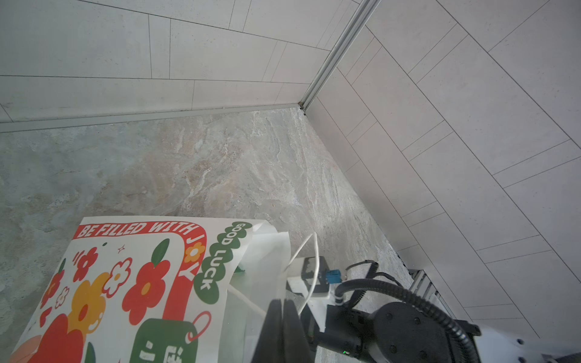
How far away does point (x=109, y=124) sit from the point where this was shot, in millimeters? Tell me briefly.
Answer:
Roughly 434 millimetres from the viewpoint.
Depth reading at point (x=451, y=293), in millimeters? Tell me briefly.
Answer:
653 millimetres from the camera.
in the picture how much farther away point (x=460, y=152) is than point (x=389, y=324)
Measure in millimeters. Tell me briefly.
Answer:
Close to 331 millimetres.
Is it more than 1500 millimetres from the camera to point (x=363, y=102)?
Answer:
No
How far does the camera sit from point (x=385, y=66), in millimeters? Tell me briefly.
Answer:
Somewhere near 613 millimetres.
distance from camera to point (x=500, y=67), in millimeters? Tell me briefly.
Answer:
Depth: 457 millimetres.
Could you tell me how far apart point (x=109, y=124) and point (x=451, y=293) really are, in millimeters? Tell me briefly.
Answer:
approx 1042 millimetres
